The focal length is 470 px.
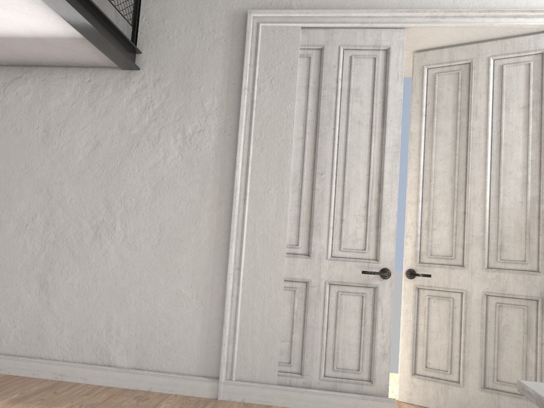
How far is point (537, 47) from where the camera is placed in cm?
343

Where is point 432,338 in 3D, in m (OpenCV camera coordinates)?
(1.23, 1.00, 3.59)

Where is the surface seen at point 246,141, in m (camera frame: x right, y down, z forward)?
(-0.20, -0.51, 3.58)

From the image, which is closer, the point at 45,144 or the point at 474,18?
the point at 474,18

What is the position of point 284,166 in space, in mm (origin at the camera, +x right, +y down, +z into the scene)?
(93, -315, 3528)

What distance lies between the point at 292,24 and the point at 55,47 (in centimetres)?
177

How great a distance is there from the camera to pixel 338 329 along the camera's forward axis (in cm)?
339

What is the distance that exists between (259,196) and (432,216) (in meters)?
1.37

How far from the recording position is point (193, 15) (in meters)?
3.75

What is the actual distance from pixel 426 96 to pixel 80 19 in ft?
8.60

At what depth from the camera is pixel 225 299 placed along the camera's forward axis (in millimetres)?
3488

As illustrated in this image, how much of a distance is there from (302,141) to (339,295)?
118 cm

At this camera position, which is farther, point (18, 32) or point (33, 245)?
point (33, 245)

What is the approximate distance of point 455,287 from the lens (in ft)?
11.6

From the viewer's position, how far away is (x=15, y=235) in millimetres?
3766

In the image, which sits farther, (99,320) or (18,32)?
(99,320)

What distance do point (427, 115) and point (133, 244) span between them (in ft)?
8.35

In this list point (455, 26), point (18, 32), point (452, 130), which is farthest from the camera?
point (452, 130)

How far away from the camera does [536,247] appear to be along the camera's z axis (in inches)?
130

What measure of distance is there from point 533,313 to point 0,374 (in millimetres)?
3951

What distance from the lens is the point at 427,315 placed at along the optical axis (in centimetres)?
363

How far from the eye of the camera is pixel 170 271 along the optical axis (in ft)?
11.7

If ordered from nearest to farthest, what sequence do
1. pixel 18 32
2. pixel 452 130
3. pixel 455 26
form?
pixel 18 32
pixel 455 26
pixel 452 130
